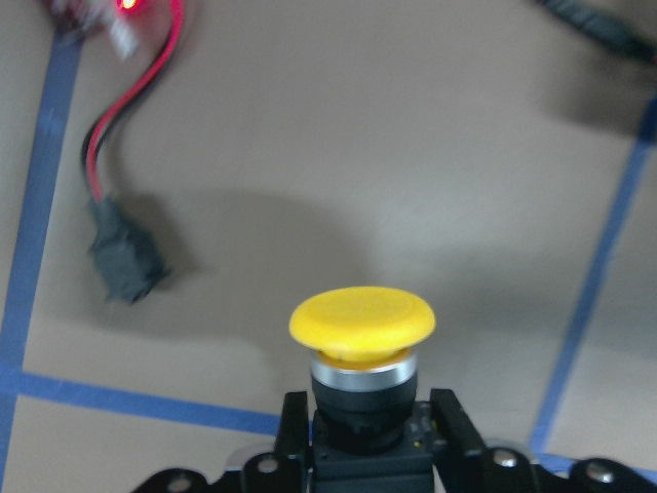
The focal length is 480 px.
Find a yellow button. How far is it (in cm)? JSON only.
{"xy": [365, 324], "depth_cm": 12.8}
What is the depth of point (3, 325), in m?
0.186
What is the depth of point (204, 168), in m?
0.188
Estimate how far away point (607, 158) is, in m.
0.213
